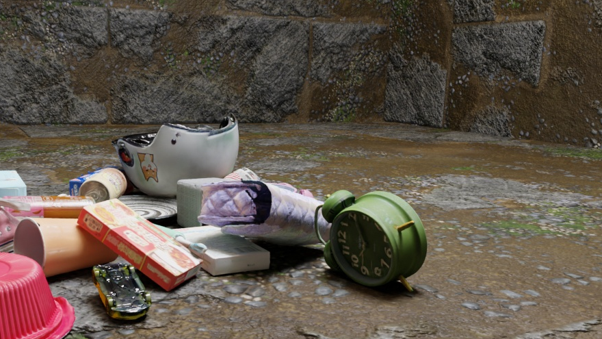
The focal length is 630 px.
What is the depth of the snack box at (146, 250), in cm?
79.5
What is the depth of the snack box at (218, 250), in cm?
88.6
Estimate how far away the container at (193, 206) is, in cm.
102.6
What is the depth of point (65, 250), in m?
0.772
